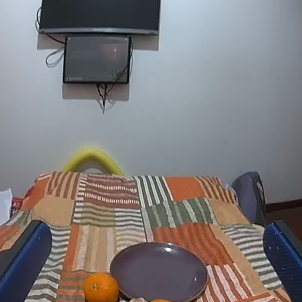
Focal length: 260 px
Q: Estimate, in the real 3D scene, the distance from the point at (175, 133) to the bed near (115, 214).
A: Roughly 1.02 m in a straight line.
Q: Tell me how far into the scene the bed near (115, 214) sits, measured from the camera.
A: Looks like 0.73 m.
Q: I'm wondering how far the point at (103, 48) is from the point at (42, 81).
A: About 0.43 m apart.
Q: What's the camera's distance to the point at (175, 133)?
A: 1.67 m.
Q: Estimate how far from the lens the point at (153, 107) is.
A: The point at (153, 107) sits about 1.60 m away.
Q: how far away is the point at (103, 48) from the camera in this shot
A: The depth is 1.39 m.
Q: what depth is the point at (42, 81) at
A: Maybe 1.44 m.
